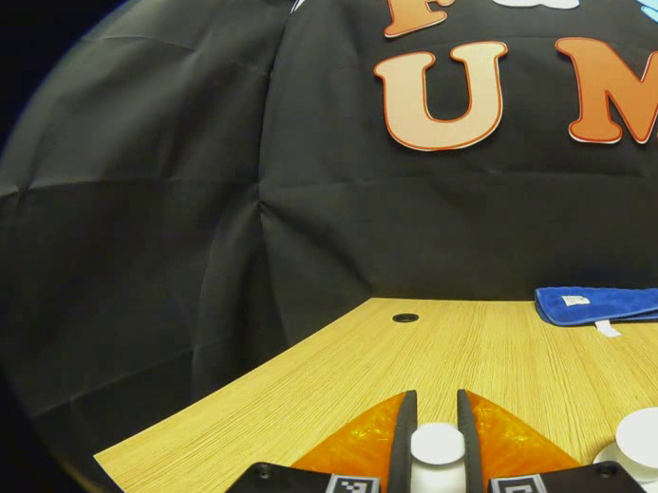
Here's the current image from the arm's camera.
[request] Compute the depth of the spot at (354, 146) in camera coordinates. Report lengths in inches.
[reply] 28.6 inches
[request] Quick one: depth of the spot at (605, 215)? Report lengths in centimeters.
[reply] 43.9 centimeters
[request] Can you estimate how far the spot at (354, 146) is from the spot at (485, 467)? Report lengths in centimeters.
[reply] 75.5 centimeters
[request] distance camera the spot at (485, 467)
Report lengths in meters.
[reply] 0.065 meters
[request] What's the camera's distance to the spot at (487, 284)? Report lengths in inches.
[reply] 25.0 inches
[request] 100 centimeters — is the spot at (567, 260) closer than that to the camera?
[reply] yes
